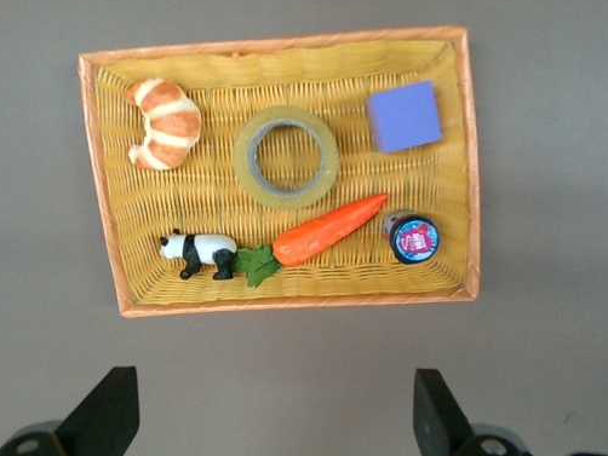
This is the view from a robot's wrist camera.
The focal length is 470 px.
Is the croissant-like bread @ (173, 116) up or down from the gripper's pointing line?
Up

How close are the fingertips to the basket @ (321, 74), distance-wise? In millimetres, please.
About 417 millimetres

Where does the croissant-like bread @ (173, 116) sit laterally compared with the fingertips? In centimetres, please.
12.9 centimetres left

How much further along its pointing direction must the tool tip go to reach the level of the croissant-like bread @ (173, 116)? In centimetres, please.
About 34.2 centimetres

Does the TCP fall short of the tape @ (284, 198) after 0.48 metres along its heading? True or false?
False

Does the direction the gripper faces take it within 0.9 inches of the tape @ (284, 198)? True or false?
False

